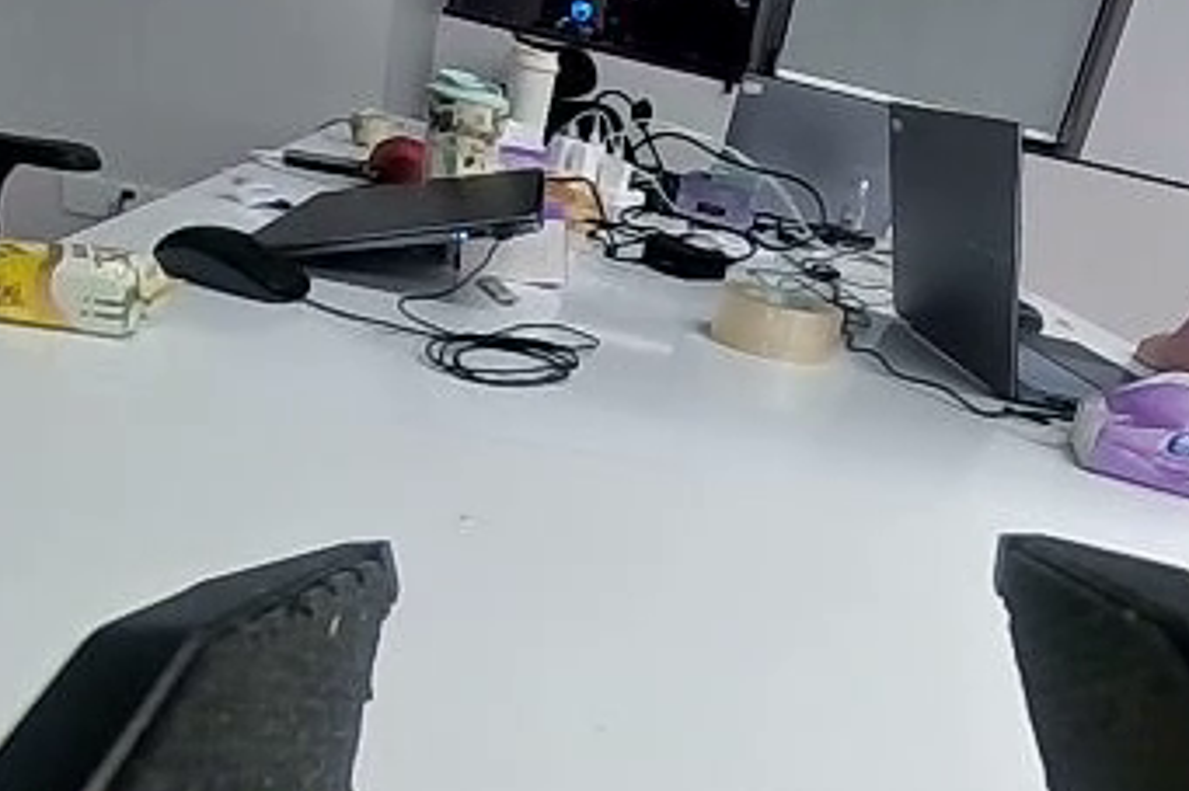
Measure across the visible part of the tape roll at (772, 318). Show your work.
Actual span ≈ 10.8 cm
Edge pixels: (719, 309), (843, 333)
Span in pixels = √((843 - 719)² + (333 - 309)²) = 126 px
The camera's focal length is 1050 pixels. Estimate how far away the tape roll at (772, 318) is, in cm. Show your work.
Depth = focal length × actual span / span in pixels = 1050 × 10.8 / 126 = 90.0 cm
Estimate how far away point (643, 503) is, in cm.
53.9
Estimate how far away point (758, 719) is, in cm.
37.5
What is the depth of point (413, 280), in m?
0.862
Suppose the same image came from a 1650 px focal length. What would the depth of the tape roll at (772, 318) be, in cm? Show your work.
Depth = focal length × actual span / span in pixels = 1650 × 10.8 / 126 = 141.4 cm
